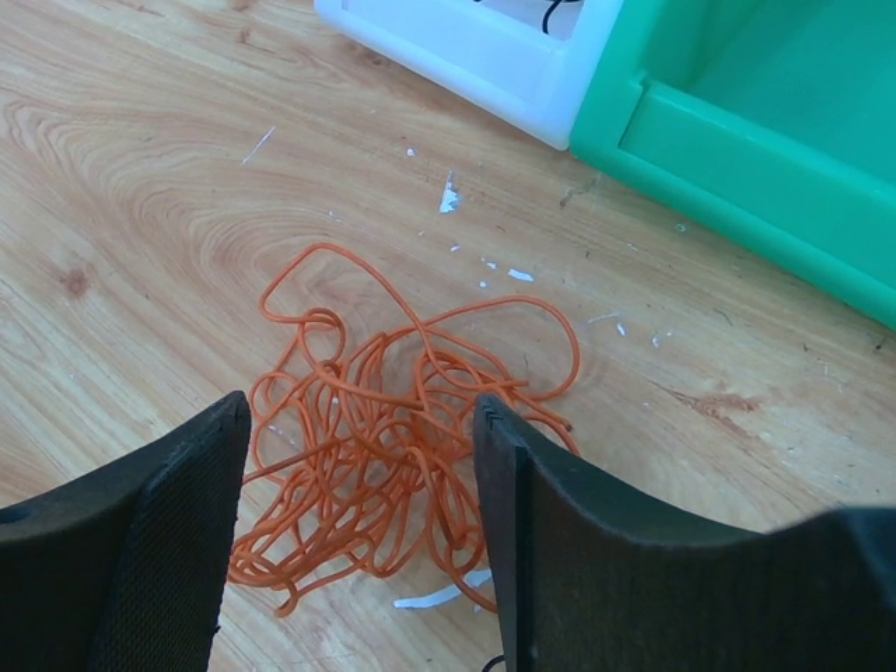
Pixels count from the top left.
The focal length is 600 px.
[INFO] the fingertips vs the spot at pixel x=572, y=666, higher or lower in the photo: higher
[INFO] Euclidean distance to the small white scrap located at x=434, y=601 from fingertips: 3 inches
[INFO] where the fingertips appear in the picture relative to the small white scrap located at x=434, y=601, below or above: above
